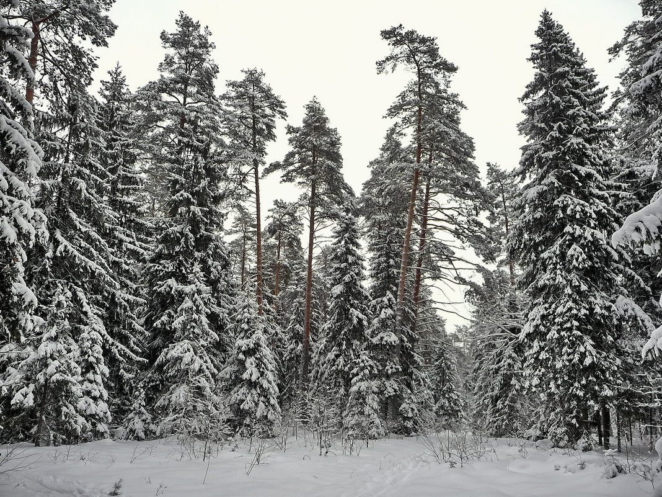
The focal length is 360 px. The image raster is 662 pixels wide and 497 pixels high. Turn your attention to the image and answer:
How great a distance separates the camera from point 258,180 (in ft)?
63.3

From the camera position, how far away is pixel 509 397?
1854 centimetres

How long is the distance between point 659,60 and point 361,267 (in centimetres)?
1263

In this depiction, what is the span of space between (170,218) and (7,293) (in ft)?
28.8

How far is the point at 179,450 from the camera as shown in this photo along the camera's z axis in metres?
9.32

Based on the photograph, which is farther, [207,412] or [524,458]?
[207,412]

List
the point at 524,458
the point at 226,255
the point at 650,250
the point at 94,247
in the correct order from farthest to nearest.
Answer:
the point at 226,255
the point at 94,247
the point at 524,458
the point at 650,250

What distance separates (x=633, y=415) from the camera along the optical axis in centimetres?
1145

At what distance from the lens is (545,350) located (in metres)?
11.6

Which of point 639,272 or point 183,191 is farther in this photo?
point 183,191

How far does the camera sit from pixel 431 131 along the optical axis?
16.5 m

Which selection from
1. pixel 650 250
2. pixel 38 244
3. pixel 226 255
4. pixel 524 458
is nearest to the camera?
pixel 650 250

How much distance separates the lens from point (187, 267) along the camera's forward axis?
14.6m

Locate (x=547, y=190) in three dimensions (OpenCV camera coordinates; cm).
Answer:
(732, -198, 1231)

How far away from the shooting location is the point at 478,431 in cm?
1408

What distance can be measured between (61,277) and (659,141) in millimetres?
18455

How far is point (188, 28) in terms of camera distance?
16.9 meters

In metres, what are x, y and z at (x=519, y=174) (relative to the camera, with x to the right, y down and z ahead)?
(6.97, -2.75, 13.42)

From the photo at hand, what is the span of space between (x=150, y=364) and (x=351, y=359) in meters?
8.64

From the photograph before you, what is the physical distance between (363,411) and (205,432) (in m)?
7.00

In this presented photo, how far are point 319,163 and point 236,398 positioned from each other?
12.6 metres

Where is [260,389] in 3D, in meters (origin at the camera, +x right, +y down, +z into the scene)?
(-2.82, 5.67, 14.59)

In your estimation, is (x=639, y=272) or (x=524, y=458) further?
(x=639, y=272)
